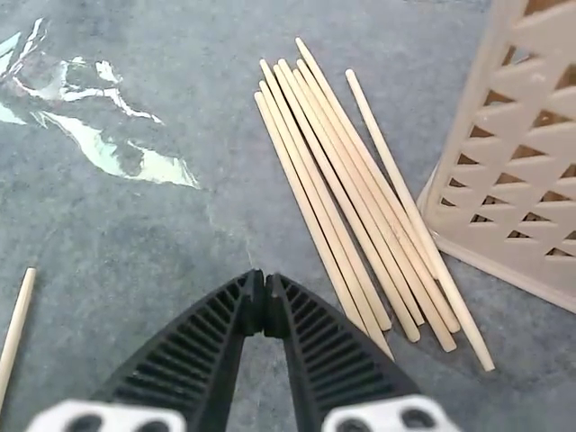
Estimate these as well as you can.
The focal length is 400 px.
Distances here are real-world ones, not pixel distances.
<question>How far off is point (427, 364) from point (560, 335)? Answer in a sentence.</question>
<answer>Point (427, 364) lies at a distance from point (560, 335) of about 63 millimeters.</answer>
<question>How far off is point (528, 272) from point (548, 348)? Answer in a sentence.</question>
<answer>Point (528, 272) lies at a distance from point (548, 348) of about 35 millimeters.</answer>
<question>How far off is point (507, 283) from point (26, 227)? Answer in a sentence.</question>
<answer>Point (507, 283) lies at a distance from point (26, 227) of about 264 millimeters.</answer>
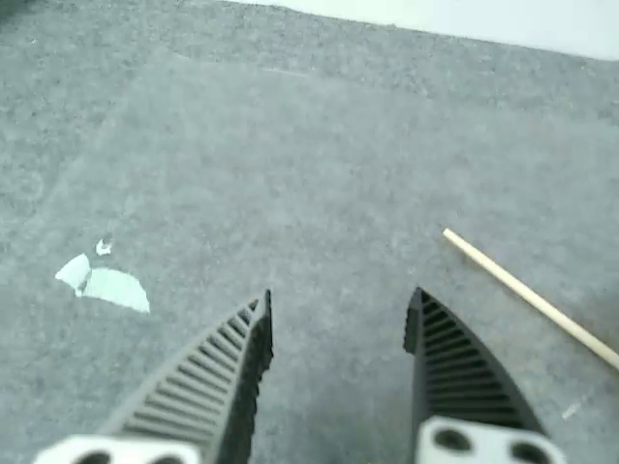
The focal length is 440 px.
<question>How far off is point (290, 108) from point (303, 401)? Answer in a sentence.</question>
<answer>Point (290, 108) lies at a distance from point (303, 401) of about 210 millimeters.</answer>
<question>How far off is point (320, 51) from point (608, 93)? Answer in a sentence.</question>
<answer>Point (320, 51) lies at a distance from point (608, 93) of about 249 millimeters.</answer>
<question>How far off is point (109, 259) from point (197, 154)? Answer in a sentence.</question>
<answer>Point (109, 259) lies at a distance from point (197, 154) of about 90 millimeters.</answer>
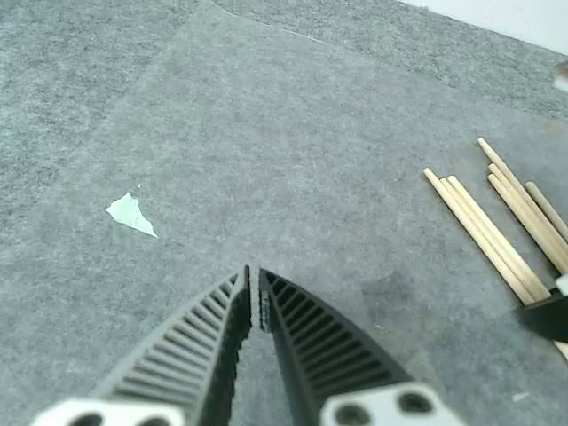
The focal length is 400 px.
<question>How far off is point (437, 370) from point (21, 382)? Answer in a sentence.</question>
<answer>Point (437, 370) lies at a distance from point (21, 382) of about 197 millimeters.</answer>
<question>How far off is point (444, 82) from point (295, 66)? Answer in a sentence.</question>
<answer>Point (444, 82) lies at a distance from point (295, 66) of about 126 millimeters.</answer>
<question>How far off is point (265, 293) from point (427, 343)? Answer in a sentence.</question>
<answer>Point (265, 293) lies at a distance from point (427, 343) of about 131 millimeters.</answer>
